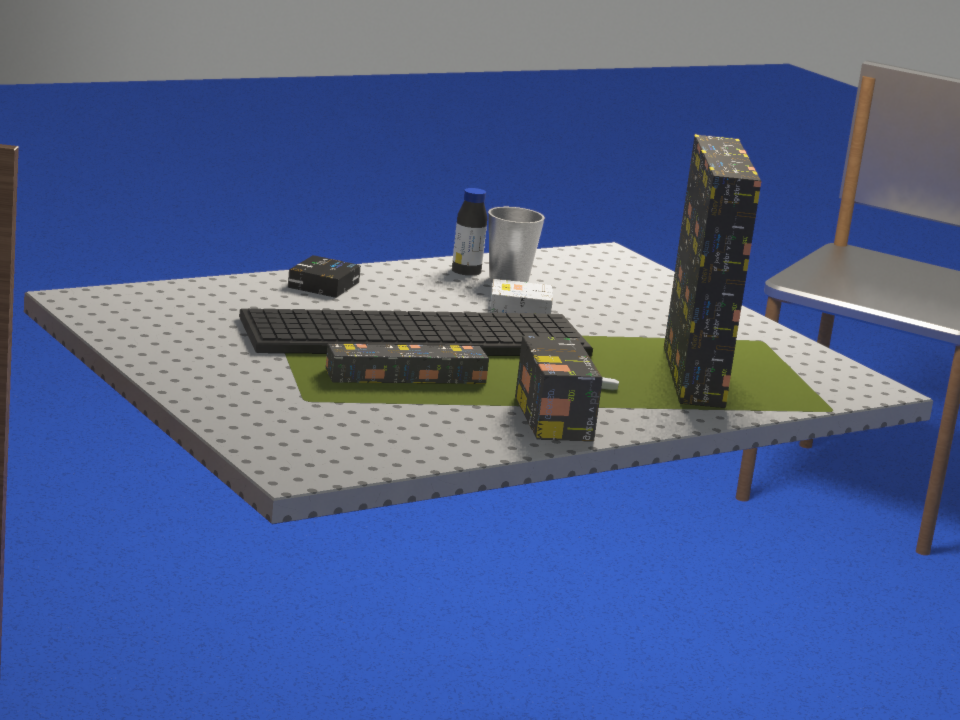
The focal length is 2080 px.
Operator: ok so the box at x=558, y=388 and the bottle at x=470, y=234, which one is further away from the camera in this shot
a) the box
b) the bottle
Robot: b
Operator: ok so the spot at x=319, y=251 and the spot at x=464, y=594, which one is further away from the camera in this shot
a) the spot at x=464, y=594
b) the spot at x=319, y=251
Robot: b
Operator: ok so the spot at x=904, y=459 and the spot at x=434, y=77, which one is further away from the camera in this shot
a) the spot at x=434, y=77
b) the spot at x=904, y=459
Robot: a
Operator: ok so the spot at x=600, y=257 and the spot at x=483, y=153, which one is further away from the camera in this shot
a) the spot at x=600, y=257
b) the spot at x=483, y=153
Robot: b
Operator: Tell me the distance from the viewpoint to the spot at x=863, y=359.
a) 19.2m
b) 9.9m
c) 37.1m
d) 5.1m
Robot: d
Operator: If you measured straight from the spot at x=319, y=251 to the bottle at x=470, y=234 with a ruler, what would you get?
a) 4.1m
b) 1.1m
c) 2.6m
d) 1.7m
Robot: c
